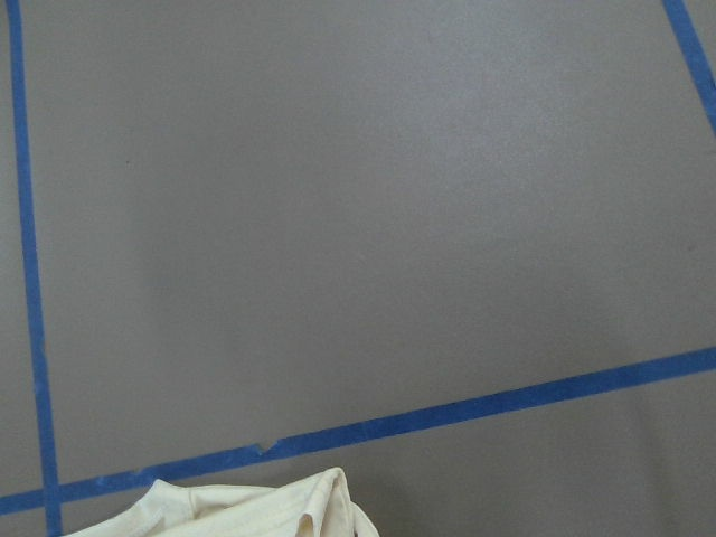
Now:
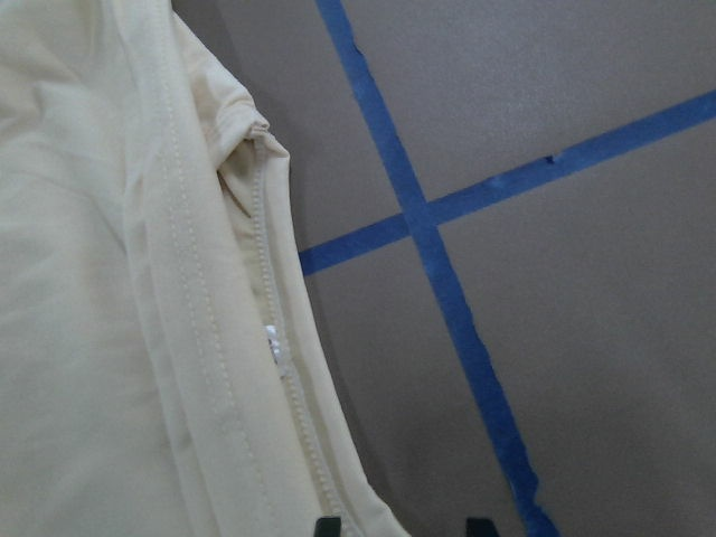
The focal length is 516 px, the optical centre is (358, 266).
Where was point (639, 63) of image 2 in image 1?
[204, 413]
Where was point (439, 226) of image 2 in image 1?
[62, 504]
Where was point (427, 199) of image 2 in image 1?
[60, 482]
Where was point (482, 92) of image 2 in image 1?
[110, 409]
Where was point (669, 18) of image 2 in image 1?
[230, 383]
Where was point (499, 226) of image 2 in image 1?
[94, 514]
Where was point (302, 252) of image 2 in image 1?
out of view
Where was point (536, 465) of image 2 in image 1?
out of view
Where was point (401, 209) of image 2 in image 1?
[44, 485]
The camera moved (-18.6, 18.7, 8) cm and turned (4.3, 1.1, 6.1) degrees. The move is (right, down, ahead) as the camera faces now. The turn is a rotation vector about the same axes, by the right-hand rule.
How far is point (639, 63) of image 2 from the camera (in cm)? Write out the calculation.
Same point in image 1: (204, 413)
Lens distortion: small
Without the rotation = (204, 413) rotated by (-4.3, -1.1, -6.1) degrees = (208, 474)
Shift in x = 208 - 639 = -431 px
Pixels from centre = 208 - 358 = -150 px
Depth = (focal length * move right - pixels from centre * move ahead) / shift = (516 * (-18.6) - (-150) * 8) / (-431) = (-9597.6 - (-1200)) / (-431) = -8397.6 / (-431) = 19.5 cm
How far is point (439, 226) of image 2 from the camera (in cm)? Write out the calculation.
Same point in image 1: (62, 504)
Lens distortion: small
Without the rotation = (62, 504) rotated by (-4.3, -1.1, -6.1) degrees = (67, 589)
Shift in x = 67 - 439 = -372 px
Pixels from centre = 67 - 358 = -291 px
Depth = (focal length * move right - pixels from centre * move ahead) / shift = (516 * (-18.6) - (-291) * 8) / (-372) = (-9597.6 - (-2328)) / (-372) = -7269.6 / (-372) = 19.5 cm
